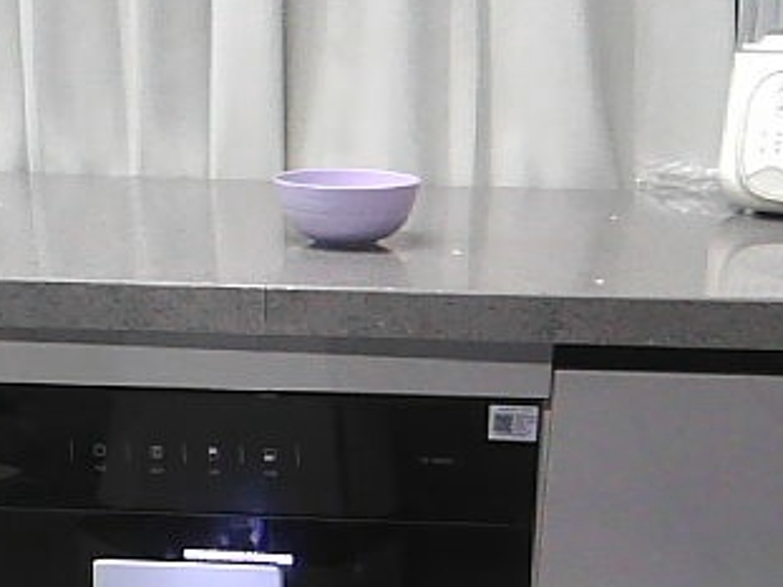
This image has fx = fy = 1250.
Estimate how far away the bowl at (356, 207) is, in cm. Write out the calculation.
Actual span ≈ 11.2 cm
Endpoints: (283, 207), (411, 207)
Span in pixels = 411 - 283 = 128 px
Depth = focal length * actual span / span in pixels = 1250 * 11.2 / 128 = 109.4 cm
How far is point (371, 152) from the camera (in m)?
1.553
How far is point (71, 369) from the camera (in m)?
1.005
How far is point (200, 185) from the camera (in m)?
1.500
